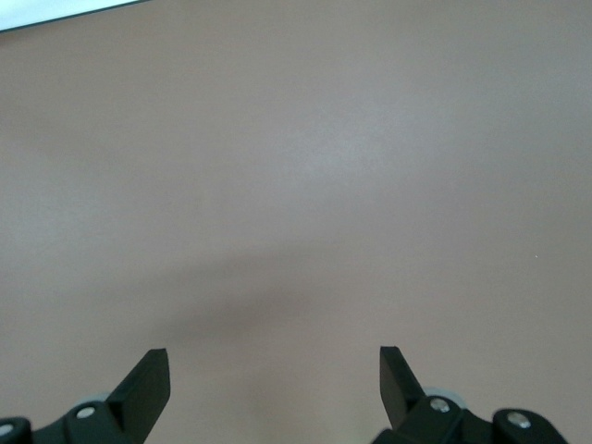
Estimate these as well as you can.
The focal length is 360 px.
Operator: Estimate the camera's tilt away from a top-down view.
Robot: 5°
